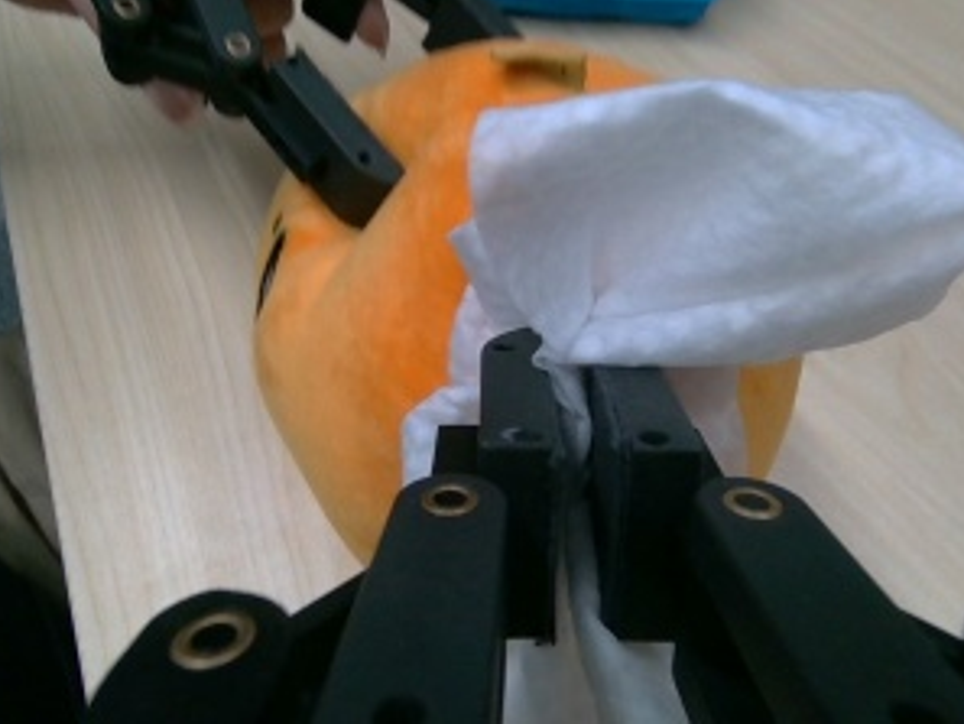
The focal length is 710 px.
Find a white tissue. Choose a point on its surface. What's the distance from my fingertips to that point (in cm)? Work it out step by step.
Where the fingertips would meet: pixel (545, 375), depth ≈ 11.2 cm
White tissue: pixel (715, 228), depth ≈ 8.7 cm
Ahead = object depth − fingertip depth = 8.7 − 11.2 = -2.5 cm
Right of the fingertips ≈ 1.9 cm
Down from the fingertips ≈ -2.0 cm
Total distance = √(ahead² + right² + down²) = √((-2.5)² + 1.9² + (-2.0)²) = 3.7 cm
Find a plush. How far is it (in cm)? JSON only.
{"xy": [361, 287], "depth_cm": 13.3}
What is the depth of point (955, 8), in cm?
34.2
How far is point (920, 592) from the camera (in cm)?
18.1
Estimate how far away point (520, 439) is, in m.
0.076
